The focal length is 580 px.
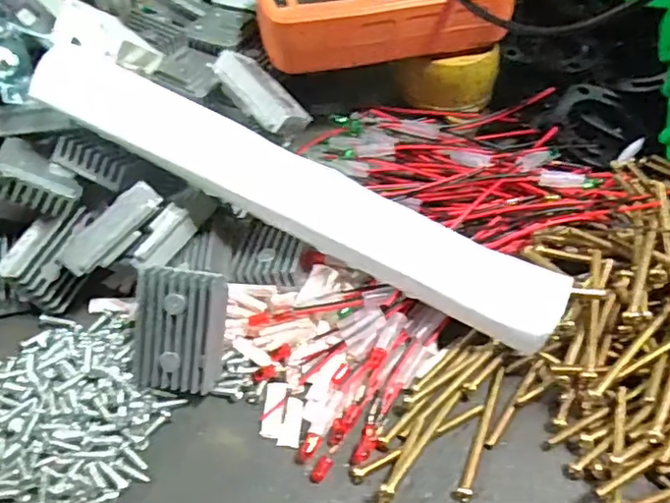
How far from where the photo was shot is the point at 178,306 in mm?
221

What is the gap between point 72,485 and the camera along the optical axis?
0.681ft

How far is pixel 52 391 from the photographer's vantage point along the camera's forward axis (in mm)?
231

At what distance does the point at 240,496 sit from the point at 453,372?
9.4cm

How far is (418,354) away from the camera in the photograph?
0.774ft

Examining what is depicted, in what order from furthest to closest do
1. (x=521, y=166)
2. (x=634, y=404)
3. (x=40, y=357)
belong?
(x=521, y=166) > (x=40, y=357) > (x=634, y=404)

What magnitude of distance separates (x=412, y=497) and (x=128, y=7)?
282mm

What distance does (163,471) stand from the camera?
0.217m

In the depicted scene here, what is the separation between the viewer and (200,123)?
0.234 m

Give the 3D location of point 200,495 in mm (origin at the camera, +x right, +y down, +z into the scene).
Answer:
(-49, 89, 213)

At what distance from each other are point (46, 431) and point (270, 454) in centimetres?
8.5

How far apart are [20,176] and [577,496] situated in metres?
0.248

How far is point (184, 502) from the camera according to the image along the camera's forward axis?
21.1 cm

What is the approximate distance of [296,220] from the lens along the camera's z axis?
231 millimetres

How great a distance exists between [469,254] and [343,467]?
94 mm

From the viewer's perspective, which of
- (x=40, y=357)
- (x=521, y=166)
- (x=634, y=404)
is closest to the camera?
(x=634, y=404)

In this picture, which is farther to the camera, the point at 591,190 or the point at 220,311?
the point at 591,190

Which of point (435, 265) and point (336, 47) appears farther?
point (336, 47)

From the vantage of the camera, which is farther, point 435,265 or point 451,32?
point 451,32

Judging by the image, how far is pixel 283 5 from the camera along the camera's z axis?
0.283 m

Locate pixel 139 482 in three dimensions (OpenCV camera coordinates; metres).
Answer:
(-0.071, 0.084, 0.213)

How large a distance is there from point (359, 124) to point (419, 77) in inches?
1.82

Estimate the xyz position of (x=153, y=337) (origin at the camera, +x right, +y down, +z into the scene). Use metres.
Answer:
(-0.069, 0.033, 0.224)
